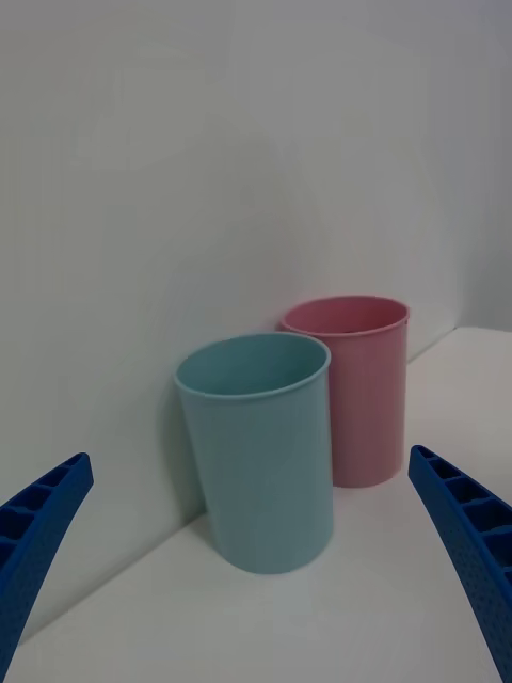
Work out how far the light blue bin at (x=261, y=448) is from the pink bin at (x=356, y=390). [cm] 16.5 centimeters.
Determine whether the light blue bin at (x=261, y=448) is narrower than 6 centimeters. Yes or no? No.
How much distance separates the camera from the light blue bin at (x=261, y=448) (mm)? 396 millimeters.
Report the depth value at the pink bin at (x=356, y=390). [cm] 50.5 centimeters.
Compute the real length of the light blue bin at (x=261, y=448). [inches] 10.5 inches.
